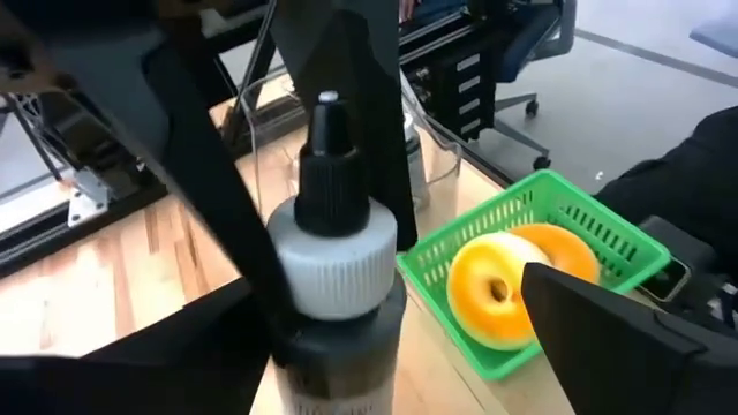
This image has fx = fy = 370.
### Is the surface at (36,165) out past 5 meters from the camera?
No

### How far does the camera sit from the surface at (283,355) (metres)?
About 0.081 meters

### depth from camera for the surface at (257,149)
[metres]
About 0.529 meters

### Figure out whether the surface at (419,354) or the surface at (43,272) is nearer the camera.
The surface at (419,354)

